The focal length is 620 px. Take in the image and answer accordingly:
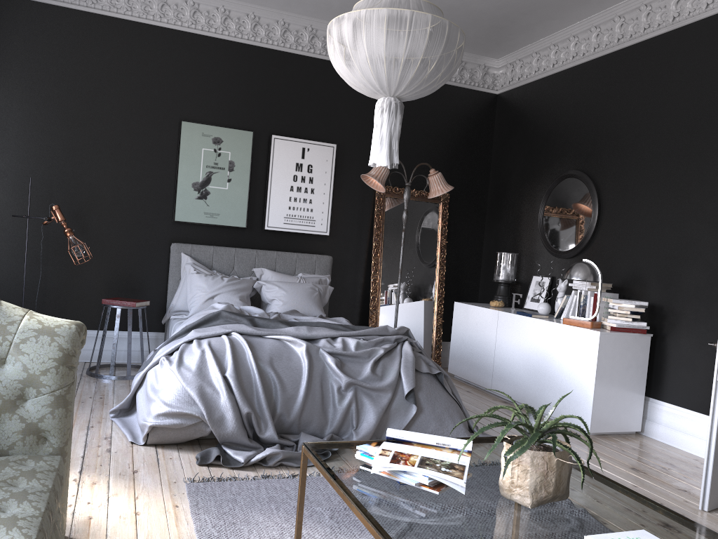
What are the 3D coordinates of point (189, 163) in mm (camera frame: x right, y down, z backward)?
(-1802, -1255, -6614)

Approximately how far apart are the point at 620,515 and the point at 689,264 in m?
3.67

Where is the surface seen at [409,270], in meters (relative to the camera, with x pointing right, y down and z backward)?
(0.61, -0.14, -7.56)

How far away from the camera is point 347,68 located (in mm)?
3374

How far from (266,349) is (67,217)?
3.14m

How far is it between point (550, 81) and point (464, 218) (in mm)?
1893

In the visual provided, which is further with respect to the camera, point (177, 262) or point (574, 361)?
point (177, 262)

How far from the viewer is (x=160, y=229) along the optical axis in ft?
21.7

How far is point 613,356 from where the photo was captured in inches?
203

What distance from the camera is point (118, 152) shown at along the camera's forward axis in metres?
6.40

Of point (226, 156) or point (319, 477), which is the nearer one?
point (319, 477)

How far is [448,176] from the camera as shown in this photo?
7.78m

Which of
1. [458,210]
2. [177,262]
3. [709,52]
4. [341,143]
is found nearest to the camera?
[709,52]

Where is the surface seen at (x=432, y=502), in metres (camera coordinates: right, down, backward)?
(0.24, 0.72, -2.04)

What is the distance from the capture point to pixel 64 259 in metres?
6.30

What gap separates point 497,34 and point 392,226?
2439 millimetres

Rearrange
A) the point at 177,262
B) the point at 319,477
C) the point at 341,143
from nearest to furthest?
the point at 319,477, the point at 177,262, the point at 341,143

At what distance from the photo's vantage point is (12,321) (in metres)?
2.62

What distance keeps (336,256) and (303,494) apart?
4.92m

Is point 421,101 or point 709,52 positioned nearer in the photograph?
point 709,52

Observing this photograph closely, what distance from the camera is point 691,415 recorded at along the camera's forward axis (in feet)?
16.3

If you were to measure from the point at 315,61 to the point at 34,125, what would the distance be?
3024mm

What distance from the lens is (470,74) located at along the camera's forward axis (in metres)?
7.71
